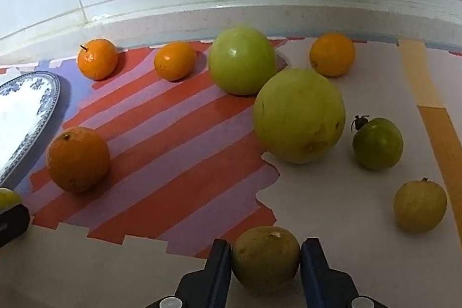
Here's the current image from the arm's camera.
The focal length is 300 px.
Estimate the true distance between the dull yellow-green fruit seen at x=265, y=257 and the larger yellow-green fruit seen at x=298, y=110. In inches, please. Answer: 2.8 inches.
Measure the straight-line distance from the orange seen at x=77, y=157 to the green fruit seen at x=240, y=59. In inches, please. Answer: 4.7 inches.
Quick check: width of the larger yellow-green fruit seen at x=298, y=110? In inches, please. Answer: 1.9 inches.
